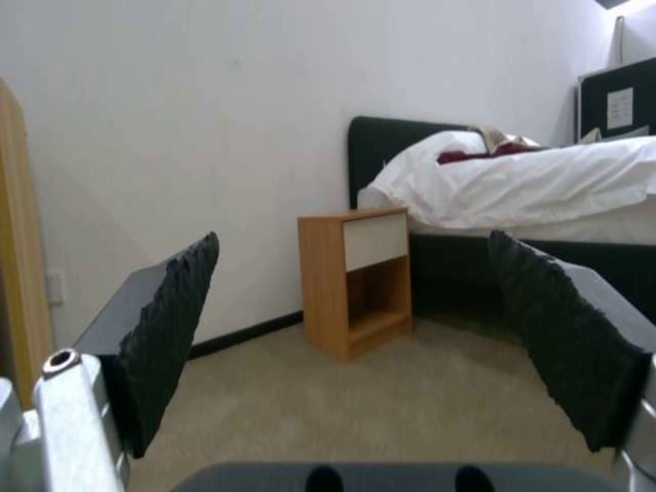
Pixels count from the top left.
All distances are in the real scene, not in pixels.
The spot at pixel (351, 145) and the spot at pixel (502, 389) sit about 4.0 feet from each other.
Judging by eye, the spot at pixel (69, 80) is 3.8 feet from the camera.
Relative to the camera, the spot at pixel (372, 81) sits at a depth of 6.4 feet.
The distance between the lens and the spot at pixel (351, 145) is 6.2 feet.
The distance from the camera to the spot at pixel (502, 389) comes out to 3.4 feet.
